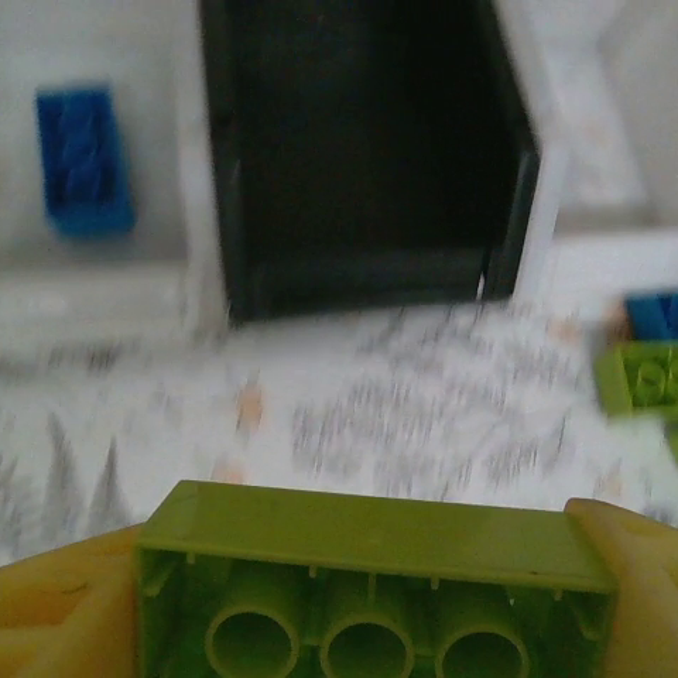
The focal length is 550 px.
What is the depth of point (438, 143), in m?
0.277
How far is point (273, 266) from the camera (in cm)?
21.1
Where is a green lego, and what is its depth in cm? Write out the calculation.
Pixel: (266, 582)
Endpoints: (139, 579), (613, 579)
Apparent size = 613 - 139 = 474 px
True size ≈ 5.9 cm
Depth = focal length × true size / apparent size = 550 × 5.9 / 474 = 6.8 cm
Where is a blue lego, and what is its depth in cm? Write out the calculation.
Pixel: (85, 165)
Endpoints: (78, 89), (92, 236)
Apparent size = √((92 - 78)² + (236 - 89)²) = 148 px
True size ≈ 6.7 cm
Depth = focal length × true size / apparent size = 550 × 6.7 / 148 = 24.9 cm
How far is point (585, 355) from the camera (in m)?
0.270
